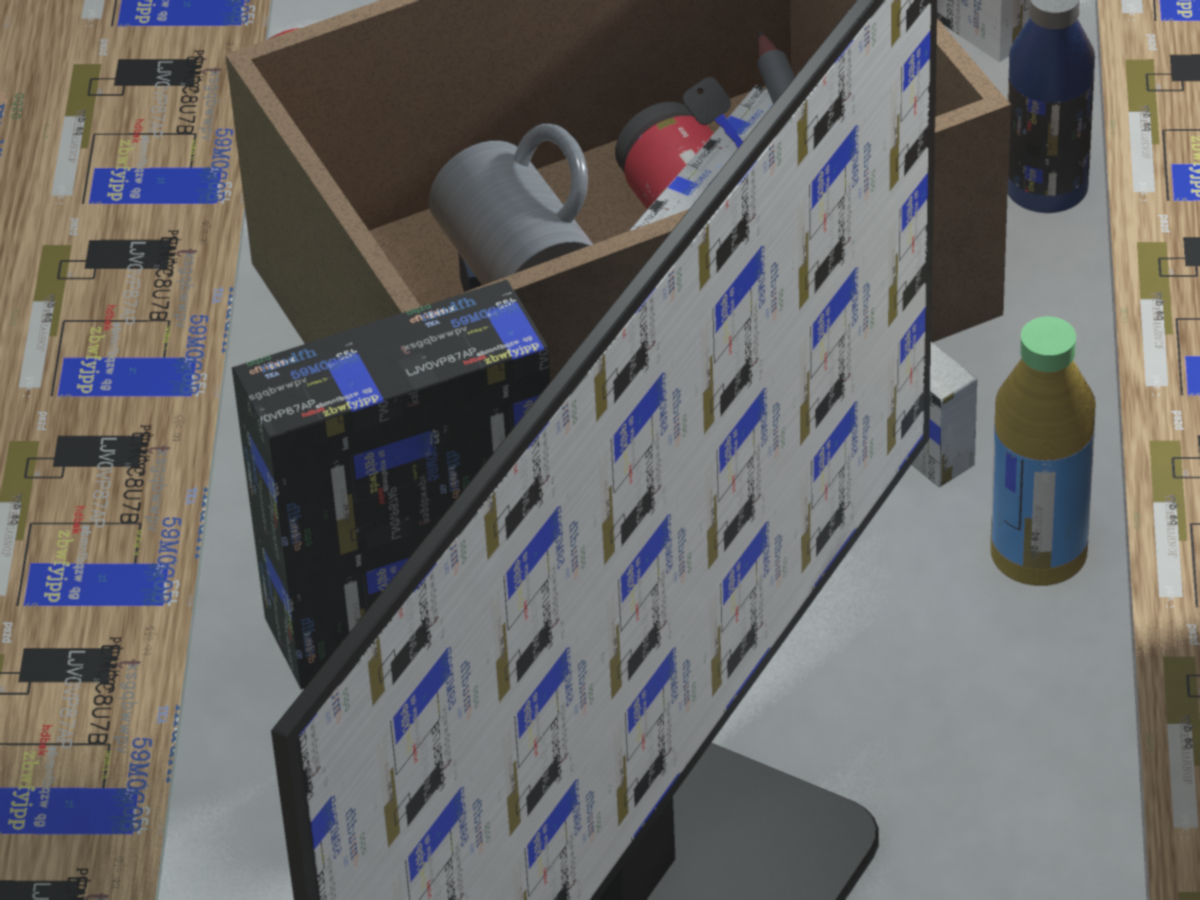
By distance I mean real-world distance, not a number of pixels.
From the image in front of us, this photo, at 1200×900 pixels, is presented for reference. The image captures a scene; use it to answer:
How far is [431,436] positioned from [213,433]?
120.4 cm

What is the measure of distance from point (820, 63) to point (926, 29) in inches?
5.04

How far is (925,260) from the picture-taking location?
2520 mm

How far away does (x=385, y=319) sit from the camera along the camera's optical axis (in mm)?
2545

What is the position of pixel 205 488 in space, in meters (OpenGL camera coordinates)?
(-0.309, -0.030, -3.679)

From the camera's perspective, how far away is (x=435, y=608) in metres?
2.096

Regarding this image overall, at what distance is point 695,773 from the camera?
2.568 metres

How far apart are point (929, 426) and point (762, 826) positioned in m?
0.252

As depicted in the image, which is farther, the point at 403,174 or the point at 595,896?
the point at 403,174

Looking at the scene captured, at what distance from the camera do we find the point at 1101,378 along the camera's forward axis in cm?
278.0

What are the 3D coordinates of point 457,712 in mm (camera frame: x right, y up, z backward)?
(-66, -121, -2160)

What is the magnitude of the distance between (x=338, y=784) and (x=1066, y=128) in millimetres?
926

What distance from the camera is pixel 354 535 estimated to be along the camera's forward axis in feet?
8.415

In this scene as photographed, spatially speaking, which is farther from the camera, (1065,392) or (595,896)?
(1065,392)

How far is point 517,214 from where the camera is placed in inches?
108.04

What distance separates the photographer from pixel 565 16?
2845 mm

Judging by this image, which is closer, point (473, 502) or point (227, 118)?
point (473, 502)
